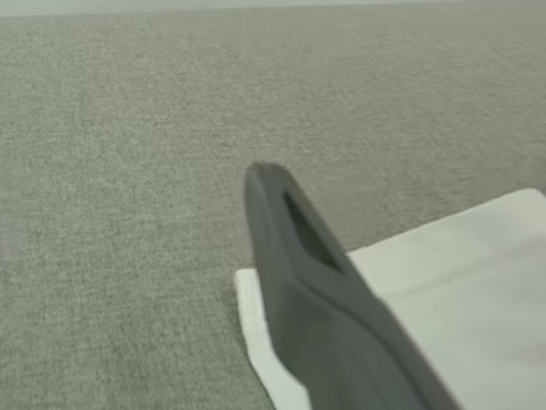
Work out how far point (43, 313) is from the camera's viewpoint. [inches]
6.8 inches
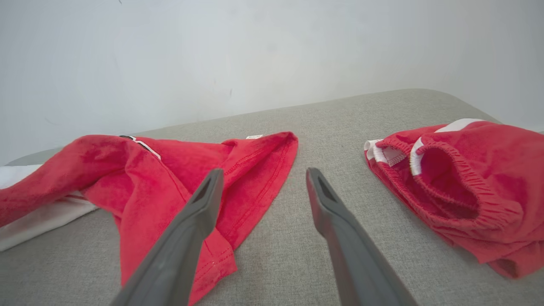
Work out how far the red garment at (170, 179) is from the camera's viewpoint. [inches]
7.8 inches
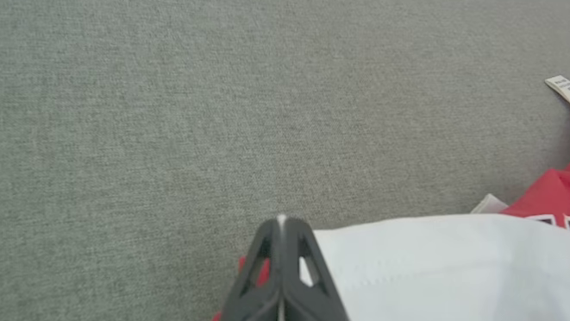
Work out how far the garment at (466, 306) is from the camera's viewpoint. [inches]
4.6 inches
